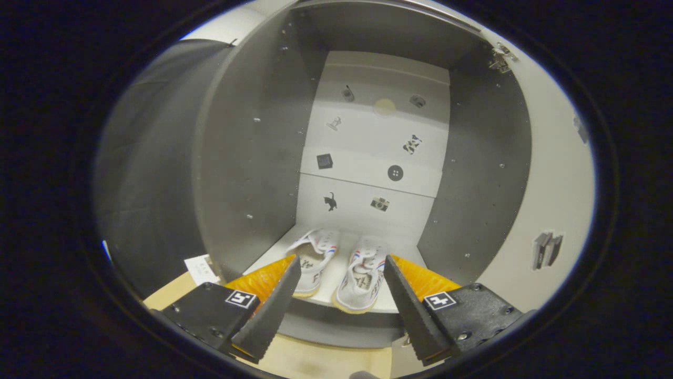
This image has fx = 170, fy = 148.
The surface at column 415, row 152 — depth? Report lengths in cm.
~37cm
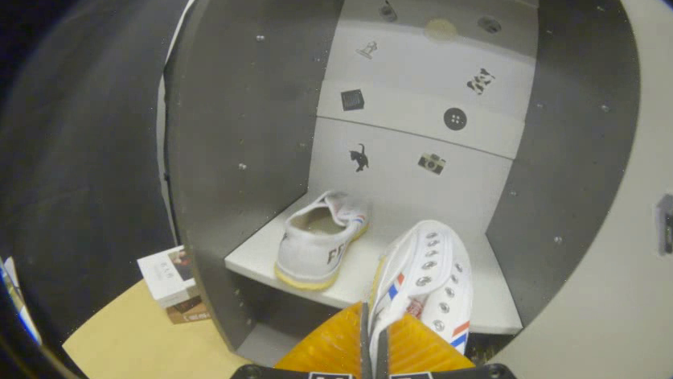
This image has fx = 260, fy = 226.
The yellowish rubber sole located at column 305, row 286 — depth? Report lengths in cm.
~23cm
